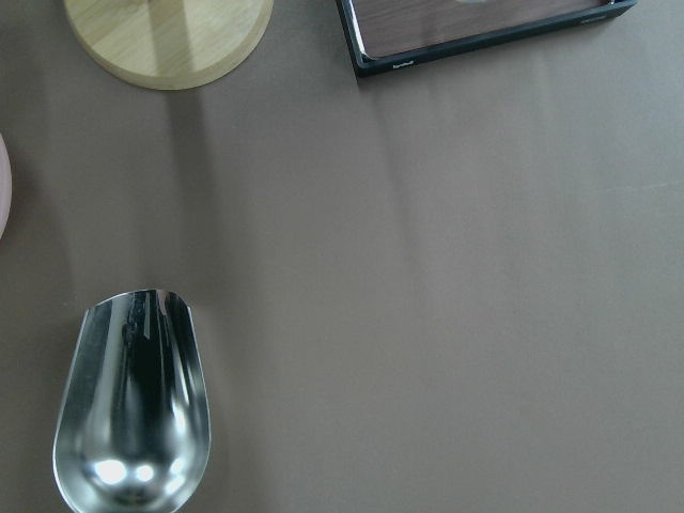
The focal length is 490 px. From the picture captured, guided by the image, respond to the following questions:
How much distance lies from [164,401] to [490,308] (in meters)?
0.23

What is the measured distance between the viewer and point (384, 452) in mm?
351

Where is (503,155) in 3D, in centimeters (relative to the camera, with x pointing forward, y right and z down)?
(36.6, 11.9, -7.4)

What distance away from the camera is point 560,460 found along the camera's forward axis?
14.00 inches

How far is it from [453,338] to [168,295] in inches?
8.10

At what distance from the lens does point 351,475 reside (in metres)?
0.35

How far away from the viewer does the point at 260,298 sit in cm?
35.4

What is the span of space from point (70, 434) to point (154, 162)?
0.19 meters

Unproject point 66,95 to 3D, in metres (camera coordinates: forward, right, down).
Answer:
(0.356, -0.200, -0.115)

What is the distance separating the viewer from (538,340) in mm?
360

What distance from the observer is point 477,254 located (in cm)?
36.1

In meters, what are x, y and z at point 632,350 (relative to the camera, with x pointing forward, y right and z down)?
(0.362, 0.212, 0.070)

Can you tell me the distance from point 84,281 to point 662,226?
423mm

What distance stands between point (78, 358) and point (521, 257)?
315mm

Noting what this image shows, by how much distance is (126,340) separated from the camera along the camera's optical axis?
13.07 inches

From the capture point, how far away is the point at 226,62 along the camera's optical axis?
13.99 inches

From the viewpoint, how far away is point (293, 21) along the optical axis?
0.37m

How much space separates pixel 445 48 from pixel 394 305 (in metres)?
0.19
